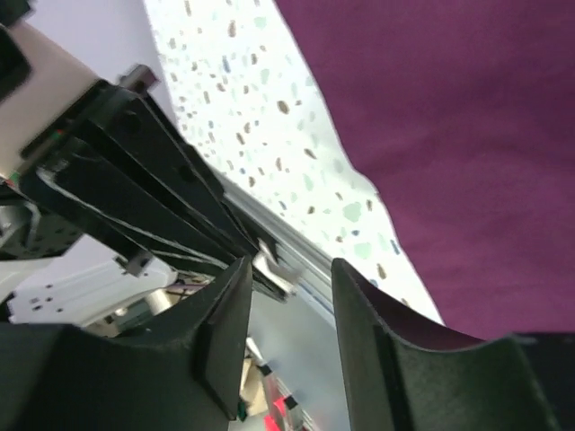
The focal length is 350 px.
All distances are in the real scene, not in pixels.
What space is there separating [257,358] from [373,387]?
969 mm

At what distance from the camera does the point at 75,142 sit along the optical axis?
146mm

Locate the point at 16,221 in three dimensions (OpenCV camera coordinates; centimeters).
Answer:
(-19.2, 0.0, 24.1)

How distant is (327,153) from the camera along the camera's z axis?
354 millimetres

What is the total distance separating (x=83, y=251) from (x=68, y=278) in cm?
30.7

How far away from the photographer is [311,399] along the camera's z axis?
2.485 feet

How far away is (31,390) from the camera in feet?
0.102

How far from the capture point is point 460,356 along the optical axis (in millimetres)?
43

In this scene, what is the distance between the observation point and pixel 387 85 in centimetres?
25.7

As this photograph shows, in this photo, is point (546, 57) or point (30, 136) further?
point (546, 57)

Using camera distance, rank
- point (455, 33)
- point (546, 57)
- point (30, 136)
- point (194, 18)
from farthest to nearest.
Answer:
1. point (194, 18)
2. point (455, 33)
3. point (546, 57)
4. point (30, 136)

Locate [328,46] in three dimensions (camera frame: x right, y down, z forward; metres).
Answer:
(0.028, -0.144, 0.289)

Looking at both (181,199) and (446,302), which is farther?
(446,302)

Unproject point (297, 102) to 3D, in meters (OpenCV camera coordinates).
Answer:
(0.003, -0.120, 0.359)

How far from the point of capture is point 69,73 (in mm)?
150

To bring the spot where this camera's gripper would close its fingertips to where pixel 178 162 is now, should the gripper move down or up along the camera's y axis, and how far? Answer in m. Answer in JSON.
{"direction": "up", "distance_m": 0.045}

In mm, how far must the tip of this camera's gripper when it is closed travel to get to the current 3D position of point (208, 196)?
55

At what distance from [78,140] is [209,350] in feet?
0.383

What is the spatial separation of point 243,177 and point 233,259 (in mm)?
387

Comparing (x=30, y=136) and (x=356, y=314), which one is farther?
(x=30, y=136)

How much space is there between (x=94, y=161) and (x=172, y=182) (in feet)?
0.108

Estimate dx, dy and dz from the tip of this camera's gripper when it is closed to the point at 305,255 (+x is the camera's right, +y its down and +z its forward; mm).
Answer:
(17, 29, 340)

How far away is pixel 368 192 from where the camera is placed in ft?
1.076

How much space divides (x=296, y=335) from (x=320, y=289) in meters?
0.197

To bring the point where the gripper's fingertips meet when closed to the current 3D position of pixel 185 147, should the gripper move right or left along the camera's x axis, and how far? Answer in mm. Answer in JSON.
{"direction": "left", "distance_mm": 50}

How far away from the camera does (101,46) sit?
61.2 cm

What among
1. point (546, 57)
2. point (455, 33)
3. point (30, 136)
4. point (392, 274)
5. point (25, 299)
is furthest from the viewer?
point (25, 299)
